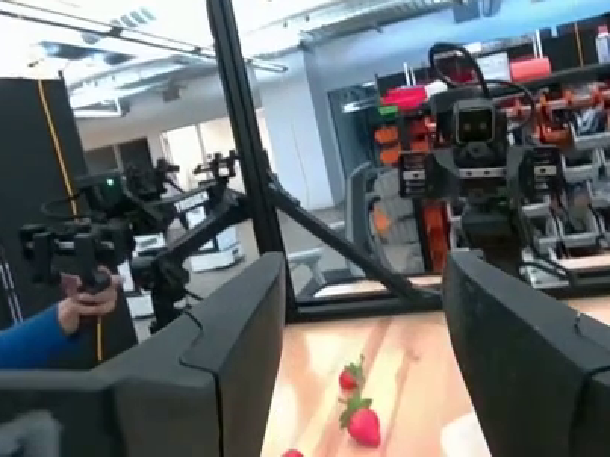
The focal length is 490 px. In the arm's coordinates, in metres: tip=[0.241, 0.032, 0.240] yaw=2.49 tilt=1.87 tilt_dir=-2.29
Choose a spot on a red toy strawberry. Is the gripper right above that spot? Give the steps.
Red toy strawberry: at (359, 418)
Going straight down, the gripper lands: below the picture
Error right in the picture ≈ -0.012 m
Error up in the picture ≈ 0.342 m
Picture right, in the arm's axes = (cos(yaw), sin(yaw)) = (cos(2.49), sin(2.49)) = (-0.795, 0.606)
Picture up, in the arm's axes = (-sin(yaw), cos(yaw)) = (-0.606, -0.795)
Move = error right · picture right + error up · picture up = -0.012 · (-0.795, 0.606) + 0.342 · (-0.606, -0.795) = (-0.198, -0.279) m
Target = tip + move = (0.241, 0.032) + (-0.198, -0.279) = (0.043, -0.247) m
Distance to move = √((-0.198)² + (-0.279)²) = 0.342 m
Lined up (within 0.02 m)? 0.342 ≥ 0.02, so no
